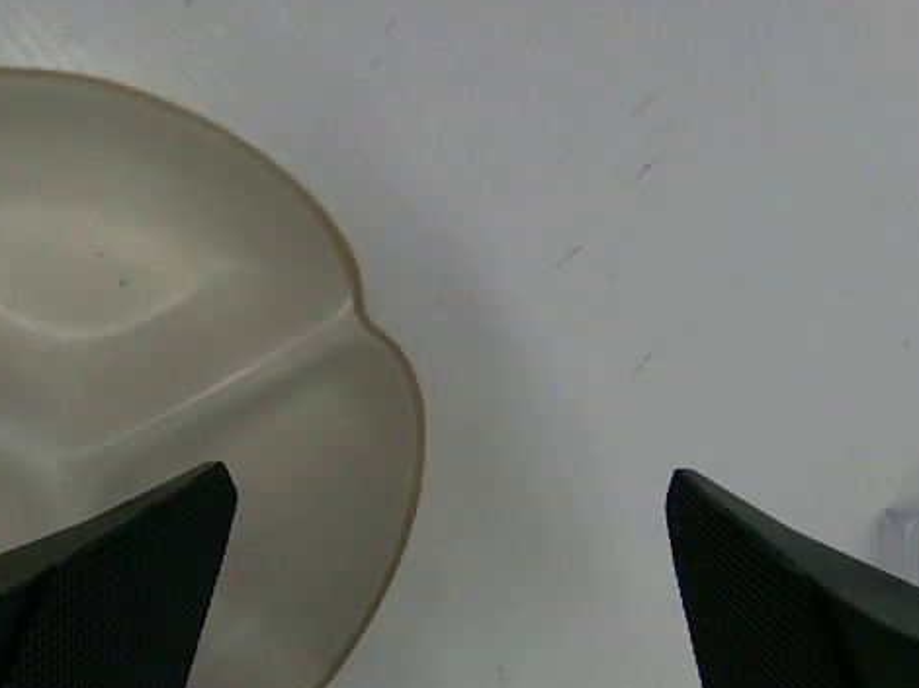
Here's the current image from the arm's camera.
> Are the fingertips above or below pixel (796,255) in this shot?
below
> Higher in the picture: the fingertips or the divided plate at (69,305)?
the divided plate at (69,305)
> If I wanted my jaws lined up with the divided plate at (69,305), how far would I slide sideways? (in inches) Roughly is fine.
left by 5
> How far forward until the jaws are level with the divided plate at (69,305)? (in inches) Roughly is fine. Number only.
3
